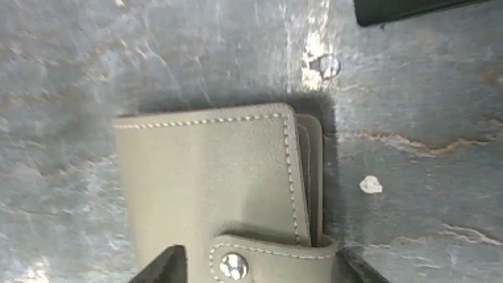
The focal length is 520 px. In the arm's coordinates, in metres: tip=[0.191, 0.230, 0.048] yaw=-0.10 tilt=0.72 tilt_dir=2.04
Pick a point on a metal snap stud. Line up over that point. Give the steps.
Metal snap stud: pixel (233, 263)
Spot straight below the gripper: (285, 236)
Offset right in the image ≈ -0.016 m
Offset up in the image ≈ -0.011 m
Image right, in the arm's axes = (cos(yaw), sin(yaw)) = (cos(-0.10), sin(-0.10)) = (0.995, -0.100)
Image up, in the arm's axes = (-sin(yaw), cos(yaw)) = (0.100, 0.995)
Move = offset right × image right + offset up × image up = -0.016 × (0.995, -0.100) + (-0.011) × (0.100, 0.995) = (-0.017, -0.009) m
Goal = tip + move = (0.191, 0.230) + (-0.017, -0.009) = (0.174, 0.221) m
Distance to move = √((-0.017)² + (-0.009)²) = 0.019 m
Lined up before the move (within 0.02 m)? 0.019 < 0.02, so yes
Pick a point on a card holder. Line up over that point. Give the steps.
Card holder: pixel (221, 183)
Spot straight below the gripper: (285, 236)
Offset right in the image ≈ -0.023 m
Offset up in the image ≈ 0.016 m
Image right, in the arm's axes = (cos(yaw), sin(yaw)) = (cos(-0.10), sin(-0.10)) = (0.995, -0.100)
Image up, in the arm's axes = (-sin(yaw), cos(yaw)) = (0.100, 0.995)
Move = offset right × image right + offset up × image up = -0.023 × (0.995, -0.100) + 0.016 × (0.100, 0.995) = (-0.021, 0.018) m
Goal = tip + move = (0.191, 0.230) + (-0.021, 0.018) = (0.170, 0.248) m
Distance to move = √((-0.021)² + 0.018²) = 0.028 m
Lined up before the move (within 0.02 m)? 0.028 ≥ 0.02, so no
